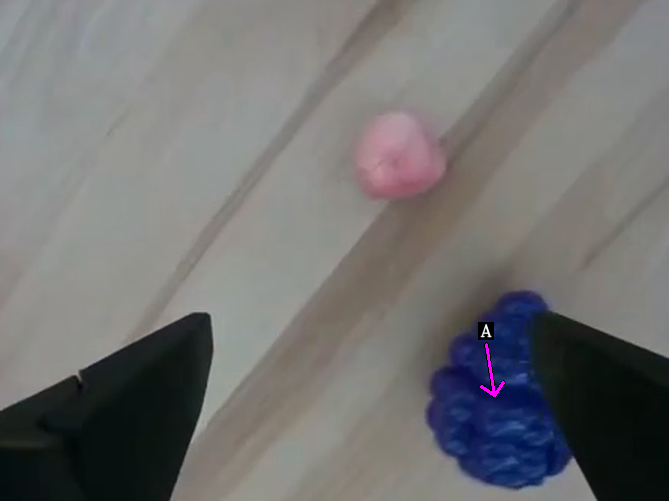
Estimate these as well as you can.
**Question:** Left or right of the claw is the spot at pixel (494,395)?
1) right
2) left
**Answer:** 1

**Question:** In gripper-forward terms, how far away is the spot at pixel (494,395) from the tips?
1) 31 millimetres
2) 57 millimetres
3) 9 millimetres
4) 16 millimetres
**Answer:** 1

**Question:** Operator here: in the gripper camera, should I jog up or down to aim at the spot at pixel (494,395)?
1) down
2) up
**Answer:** 1

